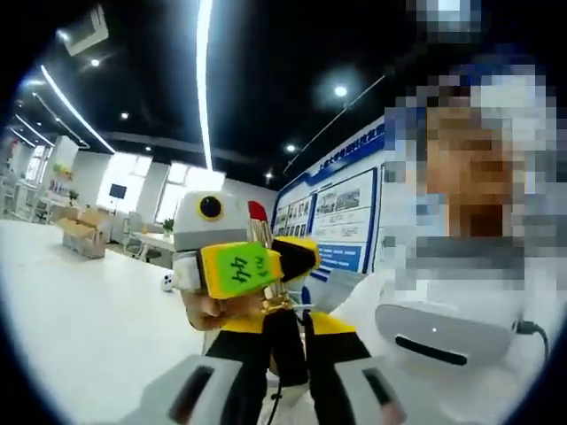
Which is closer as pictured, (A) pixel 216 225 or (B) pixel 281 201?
(A) pixel 216 225

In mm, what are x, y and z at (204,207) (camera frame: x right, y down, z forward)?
(-95, -18, 197)

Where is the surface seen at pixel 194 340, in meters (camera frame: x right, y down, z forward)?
(-0.192, 0.240, 0.294)

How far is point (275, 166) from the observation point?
4.291m

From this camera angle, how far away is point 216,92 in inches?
84.38

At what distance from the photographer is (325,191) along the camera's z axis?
9.157ft

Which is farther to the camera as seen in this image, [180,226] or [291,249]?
[180,226]

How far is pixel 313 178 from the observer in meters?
3.375

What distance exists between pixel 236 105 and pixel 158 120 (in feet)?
6.167

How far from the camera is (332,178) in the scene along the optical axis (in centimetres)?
273.0

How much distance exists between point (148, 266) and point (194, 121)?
324.9 cm

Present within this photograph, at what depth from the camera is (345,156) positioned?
2461 millimetres

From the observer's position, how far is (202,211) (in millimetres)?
196

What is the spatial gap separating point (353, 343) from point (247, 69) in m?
2.659

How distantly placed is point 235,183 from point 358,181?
11.676 ft

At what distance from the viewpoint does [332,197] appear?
8.398ft

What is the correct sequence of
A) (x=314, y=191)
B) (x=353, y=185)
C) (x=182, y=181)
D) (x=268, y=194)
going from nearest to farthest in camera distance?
(x=353, y=185) → (x=314, y=191) → (x=182, y=181) → (x=268, y=194)

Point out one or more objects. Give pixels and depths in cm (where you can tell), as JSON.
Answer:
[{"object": "white table", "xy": [71, 310]}, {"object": "gold tube", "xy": [262, 235], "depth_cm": 10.5}]
